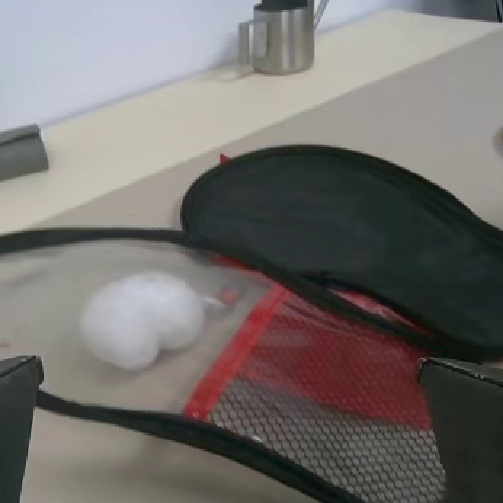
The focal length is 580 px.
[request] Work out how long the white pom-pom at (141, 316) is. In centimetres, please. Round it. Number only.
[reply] 7
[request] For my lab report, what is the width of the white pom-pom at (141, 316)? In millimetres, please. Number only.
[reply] 45
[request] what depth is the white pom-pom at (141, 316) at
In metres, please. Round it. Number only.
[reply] 0.31
